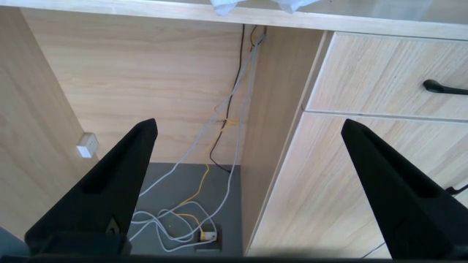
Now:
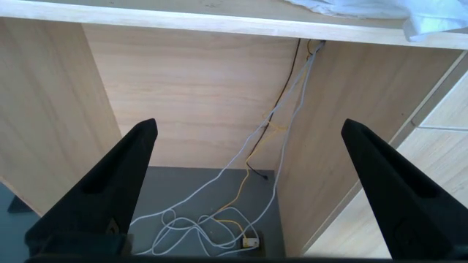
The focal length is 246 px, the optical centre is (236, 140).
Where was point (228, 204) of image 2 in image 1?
[189, 199]
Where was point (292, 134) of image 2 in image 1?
[248, 127]
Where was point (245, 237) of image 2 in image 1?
[202, 231]
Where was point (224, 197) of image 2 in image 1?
[186, 191]
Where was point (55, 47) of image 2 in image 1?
out of view
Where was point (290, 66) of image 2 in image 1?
[239, 59]
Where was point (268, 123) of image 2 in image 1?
[226, 116]
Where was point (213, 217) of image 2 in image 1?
[173, 211]
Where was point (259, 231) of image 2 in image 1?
[219, 224]
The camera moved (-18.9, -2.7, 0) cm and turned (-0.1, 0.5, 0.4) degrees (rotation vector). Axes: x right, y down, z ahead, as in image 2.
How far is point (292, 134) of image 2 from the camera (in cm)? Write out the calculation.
In image 1: (248, 127)
Lens distortion: small
Corrected for the turn = (248, 127) rotated by (0.1, -0.5, -0.4) degrees = (246, 126)
Shift in x = 246 − 292 = -46 px
Pixels from centre = 246 − 236 = 10 px
Depth = (focal length × move right − pixels from centre × move ahead) ÷ shift = (246 × (-18.9) − 10 × 0) ÷ (-46) = (-4649.4 − 0) ÷ (-46) = -4649.4 ÷ (-46) = 101.1 cm
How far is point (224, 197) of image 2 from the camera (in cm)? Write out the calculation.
In image 1: (186, 191)
Lens distortion: small
Corrected for the turn = (186, 191) rotated by (0.1, -0.5, -0.4) degrees = (184, 191)
Shift in x = 184 − 224 = -40 px
Pixels from centre = 184 − 236 = -52 px
Depth = (focal length × move right − pixels from centre × move ahead) ÷ shift = (246 × (-18.9) − (-52) × 0) ÷ (-40) = (-4649.4 − 0) ÷ (-40) = -4649.4 ÷ (-40) = 116.2 cm
